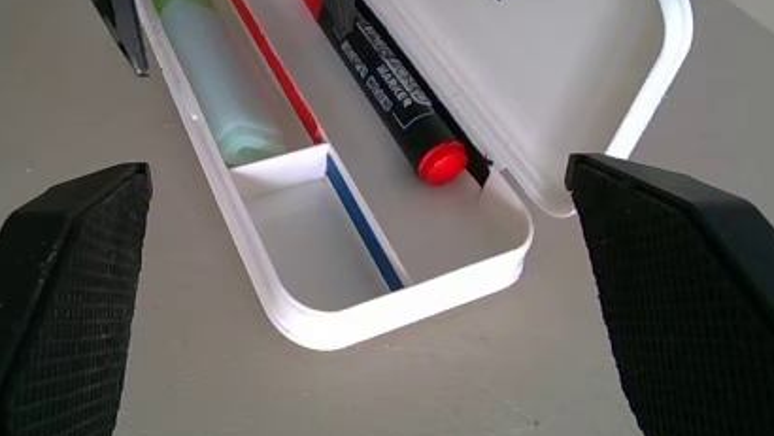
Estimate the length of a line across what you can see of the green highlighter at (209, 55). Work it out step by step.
True size ≈ 2.2 cm
Edge pixels: (183, 68), (233, 45)
Size in the image = √((233 - 183)² + (68 - 45)²) = 55 px
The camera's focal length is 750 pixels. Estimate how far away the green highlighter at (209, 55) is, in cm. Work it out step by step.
Distance from the camera = focal length · true size / size in the image = 750 · 2.2 / 55 = 30.0 cm
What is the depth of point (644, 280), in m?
0.083
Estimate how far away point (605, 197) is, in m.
0.095
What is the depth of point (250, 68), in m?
0.299
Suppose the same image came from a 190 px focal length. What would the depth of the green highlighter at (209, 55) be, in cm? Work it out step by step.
Distance from the camera = focal length · true size / size in the image = 190 · 2.2 / 55 = 7.6 cm
